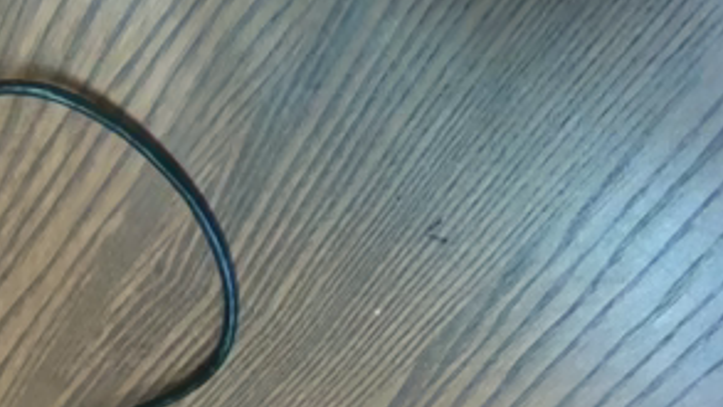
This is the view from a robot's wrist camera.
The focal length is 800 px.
<question>Let me know the depth of the point at column 581, row 127. Measure in centimetres. Just the number.</question>
<answer>24.0</answer>
<question>What's the distance from my viewpoint to the point at column 223, row 77 in centimetres? Just the number.</question>
<answer>23.5</answer>
<question>Let me know the depth of the point at column 48, row 312. Measure in centimetres. Just the number.</question>
<answer>27.9</answer>
<question>Need depth of the point at column 573, row 149 from the camera. Measure in centimetres. Just the number.</question>
<answer>24.3</answer>
<question>how far the point at column 48, row 312 from the point at column 245, row 403
Measure in centimetres. Just the number.</question>
<answer>8.0</answer>
<question>Between the point at column 154, row 250 and the point at column 573, row 149, how far is it in centimetres? Just the number.</question>
<answer>13.5</answer>
